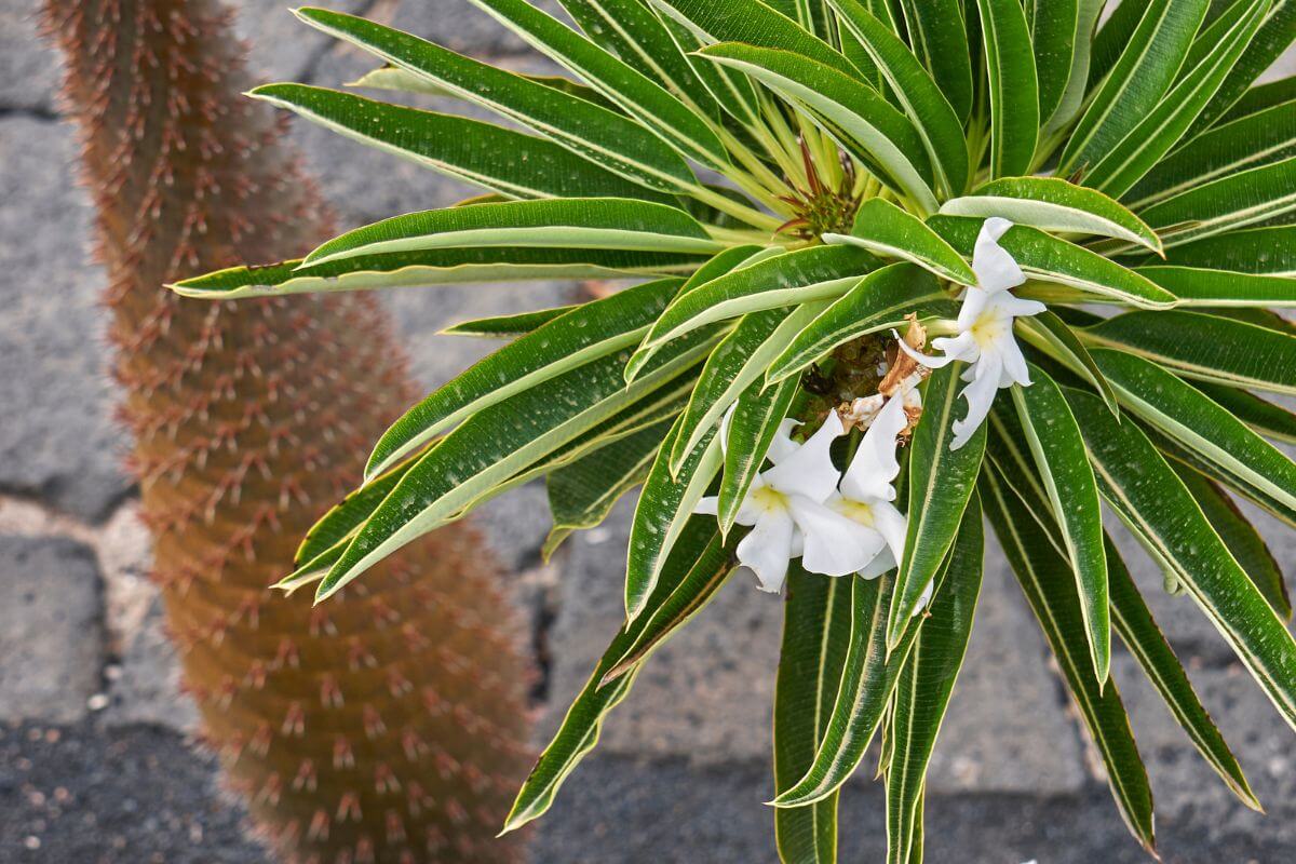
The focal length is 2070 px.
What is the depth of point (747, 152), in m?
0.94
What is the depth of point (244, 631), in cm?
118.0
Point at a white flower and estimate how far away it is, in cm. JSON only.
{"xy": [986, 331], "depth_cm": 76.8}
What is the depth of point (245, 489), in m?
1.15
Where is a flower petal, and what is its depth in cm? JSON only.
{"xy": [832, 539], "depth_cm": 80.0}
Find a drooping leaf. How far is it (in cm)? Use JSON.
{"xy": [529, 229], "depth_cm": 82.4}
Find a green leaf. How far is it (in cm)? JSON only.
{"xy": [428, 271], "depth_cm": 87.0}
